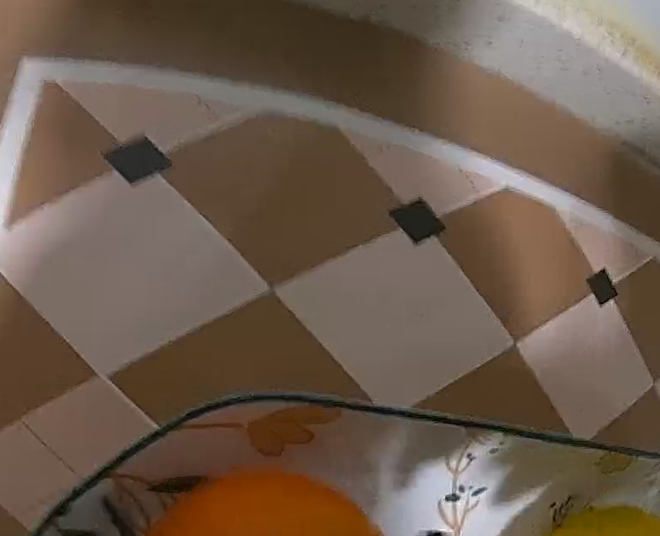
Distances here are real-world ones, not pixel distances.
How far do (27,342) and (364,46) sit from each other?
0.445 feet

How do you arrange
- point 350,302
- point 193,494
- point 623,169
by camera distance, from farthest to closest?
point 623,169 → point 350,302 → point 193,494

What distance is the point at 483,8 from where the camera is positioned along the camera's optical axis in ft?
0.466

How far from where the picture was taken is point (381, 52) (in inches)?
6.45

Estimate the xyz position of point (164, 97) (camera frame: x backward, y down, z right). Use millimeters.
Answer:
(-142, -51, -45)

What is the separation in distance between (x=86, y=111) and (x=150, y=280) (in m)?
0.054

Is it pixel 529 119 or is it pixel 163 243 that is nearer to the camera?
pixel 163 243

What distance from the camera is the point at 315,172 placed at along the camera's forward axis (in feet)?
0.502

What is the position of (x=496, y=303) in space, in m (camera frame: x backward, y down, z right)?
(-0.168, 0.010, 0.055)

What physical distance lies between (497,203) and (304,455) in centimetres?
10.5

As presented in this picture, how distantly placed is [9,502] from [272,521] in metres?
0.083

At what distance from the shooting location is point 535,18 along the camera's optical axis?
0.457ft

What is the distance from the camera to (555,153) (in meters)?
0.183

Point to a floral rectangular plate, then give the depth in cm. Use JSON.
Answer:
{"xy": [341, 443], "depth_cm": 12.6}

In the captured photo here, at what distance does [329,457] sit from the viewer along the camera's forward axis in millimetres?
127

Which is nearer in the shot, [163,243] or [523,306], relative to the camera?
[163,243]

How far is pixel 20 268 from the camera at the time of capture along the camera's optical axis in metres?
0.125

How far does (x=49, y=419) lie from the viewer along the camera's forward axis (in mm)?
123

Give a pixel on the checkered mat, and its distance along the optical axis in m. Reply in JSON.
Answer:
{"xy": [221, 280], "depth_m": 0.141}
